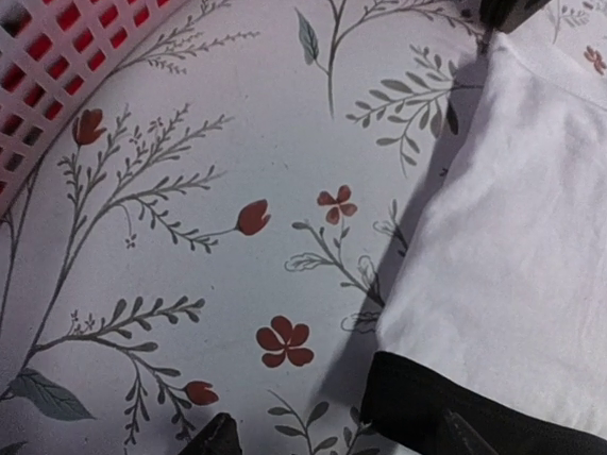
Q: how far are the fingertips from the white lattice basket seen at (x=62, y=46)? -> 13.3 centimetres
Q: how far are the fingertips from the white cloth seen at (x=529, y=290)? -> 8.0 centimetres
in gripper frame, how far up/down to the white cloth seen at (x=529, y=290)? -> 2.4 centimetres up
